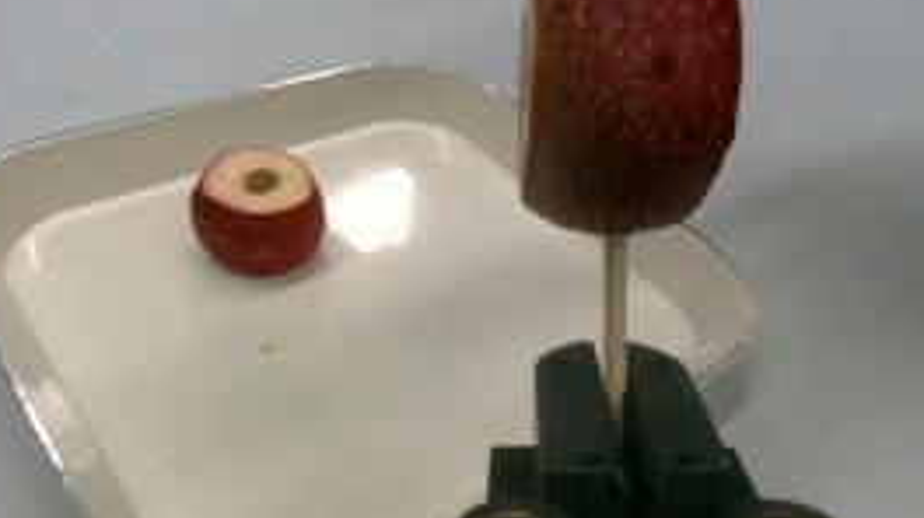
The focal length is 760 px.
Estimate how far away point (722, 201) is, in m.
0.246
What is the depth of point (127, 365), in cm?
16.5
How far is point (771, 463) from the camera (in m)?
0.173
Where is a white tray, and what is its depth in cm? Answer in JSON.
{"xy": [271, 414], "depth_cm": 16.1}
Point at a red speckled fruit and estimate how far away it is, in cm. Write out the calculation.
Pixel: (253, 197)
Edge pixels: (190, 211), (323, 211)
Apparent size = 323 - 190 = 133 px
Physical size ~ 3.0 cm
Distance from the camera = focal length * physical size / apparent size = 760 * 3.0 / 133 = 17.1 cm
